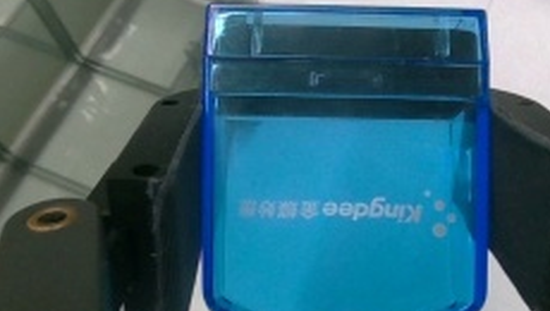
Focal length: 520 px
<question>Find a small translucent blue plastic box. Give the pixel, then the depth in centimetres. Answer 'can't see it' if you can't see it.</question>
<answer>(x=345, y=175), 9.3 centimeters</answer>
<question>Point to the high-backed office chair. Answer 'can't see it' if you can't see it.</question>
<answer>can't see it</answer>
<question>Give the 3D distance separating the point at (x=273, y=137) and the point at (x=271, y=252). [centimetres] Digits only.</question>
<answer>2.1</answer>
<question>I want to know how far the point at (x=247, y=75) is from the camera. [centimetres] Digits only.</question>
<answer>9.9</answer>
